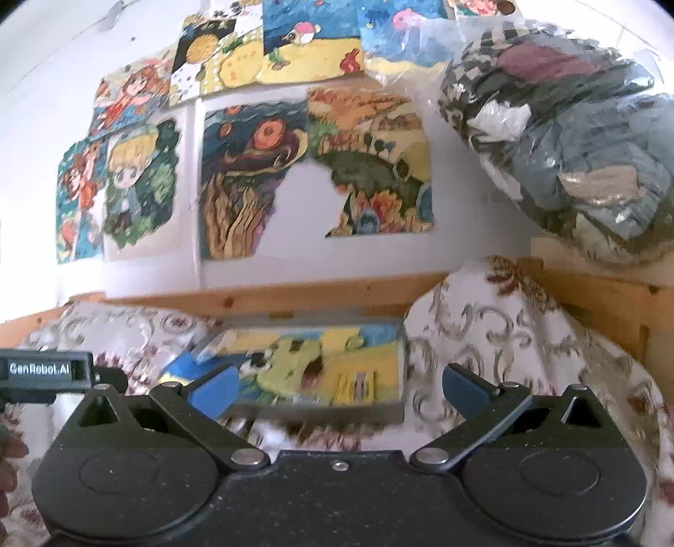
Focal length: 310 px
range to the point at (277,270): 67.8 cm
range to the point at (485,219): 66.1 cm
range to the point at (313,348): 54.7 cm
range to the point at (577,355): 28.5 cm
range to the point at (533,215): 46.1 cm
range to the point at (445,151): 64.3 cm
